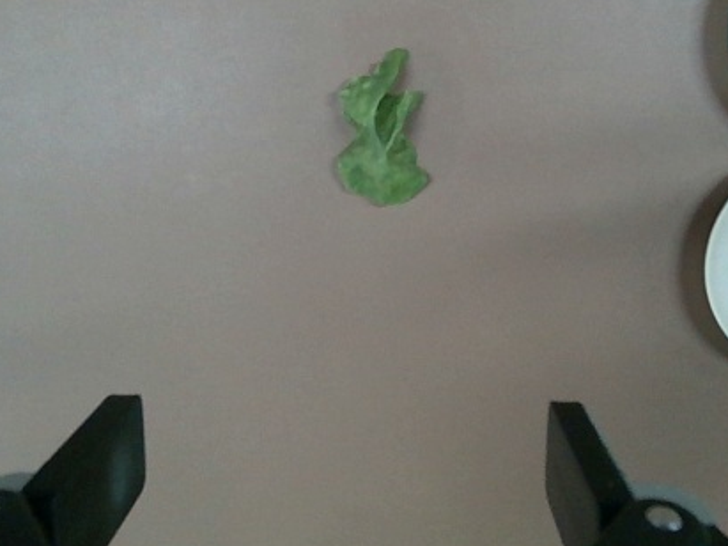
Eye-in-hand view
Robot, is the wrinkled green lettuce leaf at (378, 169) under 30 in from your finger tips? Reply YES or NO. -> YES
